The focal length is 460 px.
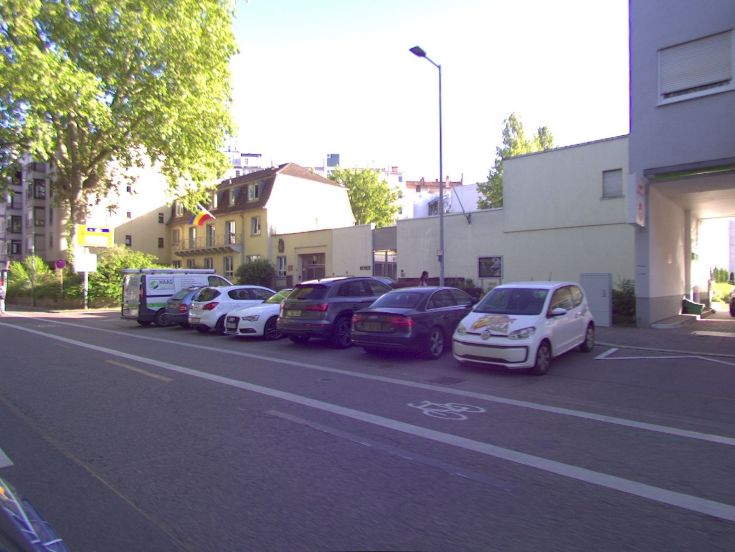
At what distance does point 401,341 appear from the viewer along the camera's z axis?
28.3ft

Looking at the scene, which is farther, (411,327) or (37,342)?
(37,342)

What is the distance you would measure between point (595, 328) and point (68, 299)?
99.0 ft

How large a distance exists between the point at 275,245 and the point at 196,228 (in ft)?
24.7

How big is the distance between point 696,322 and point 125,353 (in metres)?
15.8

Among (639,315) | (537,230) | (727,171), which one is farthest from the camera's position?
(537,230)

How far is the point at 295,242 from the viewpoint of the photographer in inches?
1455

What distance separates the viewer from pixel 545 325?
7504 mm

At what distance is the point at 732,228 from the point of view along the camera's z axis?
140 feet

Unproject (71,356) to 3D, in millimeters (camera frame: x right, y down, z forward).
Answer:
(-6279, 1665, 9887)

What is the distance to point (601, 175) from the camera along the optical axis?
2114 centimetres

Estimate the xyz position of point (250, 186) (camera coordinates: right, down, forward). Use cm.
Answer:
(-1033, -768, 4079)

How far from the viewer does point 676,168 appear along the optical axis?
10843 mm

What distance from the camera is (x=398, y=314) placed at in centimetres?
884

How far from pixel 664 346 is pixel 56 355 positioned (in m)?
13.0

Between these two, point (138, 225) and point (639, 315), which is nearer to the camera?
point (639, 315)

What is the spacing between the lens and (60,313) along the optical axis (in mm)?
28108

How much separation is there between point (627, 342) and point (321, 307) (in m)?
6.85

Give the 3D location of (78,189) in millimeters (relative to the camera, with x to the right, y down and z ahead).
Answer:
(-19688, -5724, 31732)

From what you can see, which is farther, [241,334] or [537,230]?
[537,230]

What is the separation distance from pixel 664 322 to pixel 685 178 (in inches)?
143

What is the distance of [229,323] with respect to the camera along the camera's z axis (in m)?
12.8

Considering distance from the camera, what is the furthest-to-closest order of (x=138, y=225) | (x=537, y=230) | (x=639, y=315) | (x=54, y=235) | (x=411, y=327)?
(x=138, y=225) > (x=54, y=235) > (x=537, y=230) > (x=639, y=315) > (x=411, y=327)
